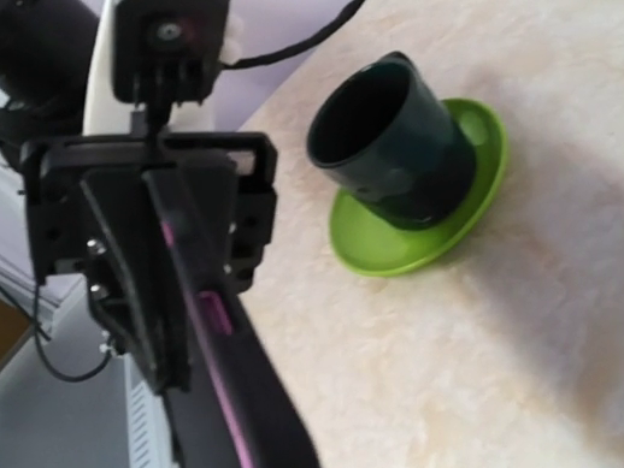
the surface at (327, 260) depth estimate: 47.7 centimetres
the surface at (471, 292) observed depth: 36.0 centimetres
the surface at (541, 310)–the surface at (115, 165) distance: 23.2 centimetres
